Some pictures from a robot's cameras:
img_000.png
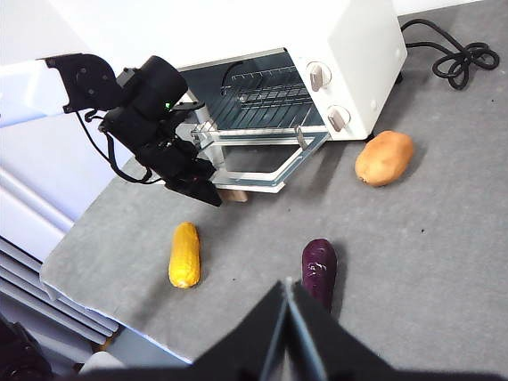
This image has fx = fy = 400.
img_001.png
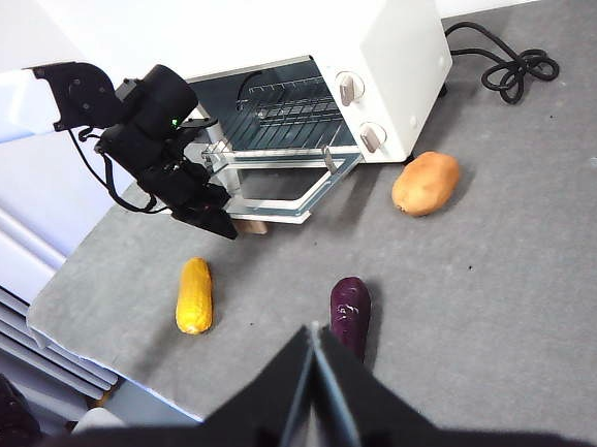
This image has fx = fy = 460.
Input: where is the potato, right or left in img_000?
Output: Right.
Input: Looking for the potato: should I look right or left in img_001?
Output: Right.
